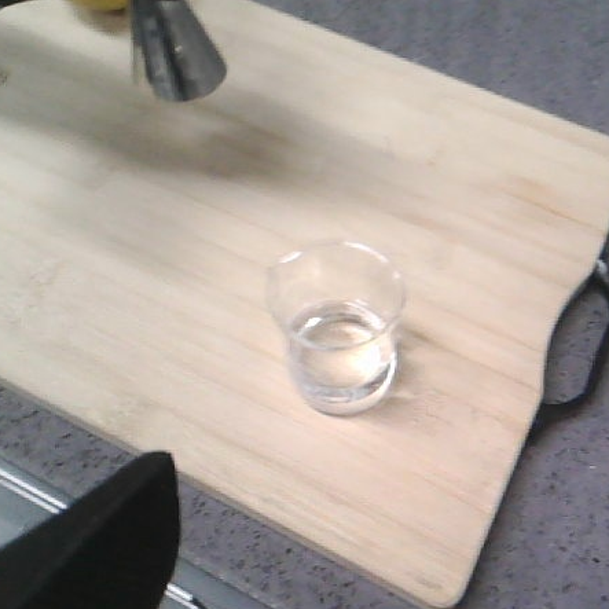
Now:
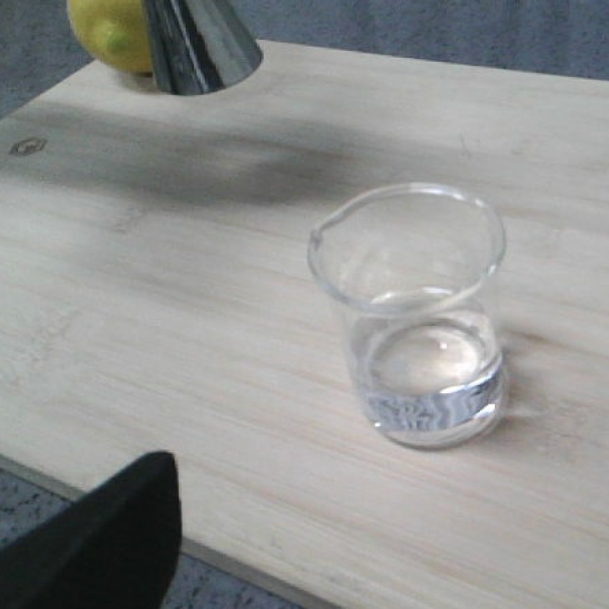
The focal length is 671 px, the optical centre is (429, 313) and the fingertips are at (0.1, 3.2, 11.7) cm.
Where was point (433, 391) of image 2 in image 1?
[345, 385]
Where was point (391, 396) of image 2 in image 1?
[313, 379]
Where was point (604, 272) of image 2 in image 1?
[478, 288]
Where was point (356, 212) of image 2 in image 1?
[302, 256]
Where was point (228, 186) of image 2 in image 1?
[183, 153]
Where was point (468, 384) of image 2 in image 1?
[368, 380]
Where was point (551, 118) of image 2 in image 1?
[463, 132]
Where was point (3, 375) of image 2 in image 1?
[4, 315]
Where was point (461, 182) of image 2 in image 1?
[382, 185]
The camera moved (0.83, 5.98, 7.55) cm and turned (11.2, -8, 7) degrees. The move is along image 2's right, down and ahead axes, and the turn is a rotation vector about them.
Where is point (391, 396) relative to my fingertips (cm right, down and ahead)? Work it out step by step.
Same point in image 1: (313, 379)
Lens distortion: small
With the camera's turn undone = (313, 379) rotated by (-11.2, 8, -7) degrees = (422, 522)
Disparity in y = 522 - 396 = 126 px
Pixels from centre = 522 - 313 = 209 px
Depth = (focal length · move down - pixels from centre · move ahead) / disparity = (671 · 5.98 - 209 · 7.55) / 126 = (4012.58 - 1577.95) / 126 = 2434.63 / 126 = 19.3 cm
Right of the camera = (x - centre x) · depth / focal length = (391 - 429) · 19.3 / 671 = -1.1 cm
Down from the camera = (y - centre y) · depth / focal length = (396 - 313) · 19.3 / 671 = 2.4 cm
From the fingertips = (right, down, depth) - fingertips = (-1.1, 2.4, 19.3) - (0.1, 3.2, 11.7) = (-1.2, -0.8, 7.6) cm
Between the fingers? no
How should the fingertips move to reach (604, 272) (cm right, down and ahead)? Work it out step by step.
Same point in image 1: (478, 288)
Lens distortion: small
With the camera's turn undone = (478, 288) rotated by (-11.2, 8, -7) degrees = (580, 409)
Disparity in y = 409 - 272 = 137 px
Pixels from centre = 409 - 313 = 96 px
Depth = (focal length · move down - pixels from centre · move ahead) / disparity = (671 · 5.98 - 96 · 7.55) / 137 = (4012.58 - 724.8) / 137 = 3287.78 / 137 = 24.0 cm
Right of the camera = (x - centre x) · depth / focal length = (604 - 429) · 24.0 / 671 = 6.3 cm
Down from the camera = (y - centre y) · depth / focal length = (272 - 313) · 24.0 / 671 = -1.5 cm
From the fingertips = (right, down, depth) - fingertips = (6.3, -1.5, 24.0) - (0.1, 3.2, 11.7) = (6.2, -4.7, 12.3) cm
Between the fingers? no
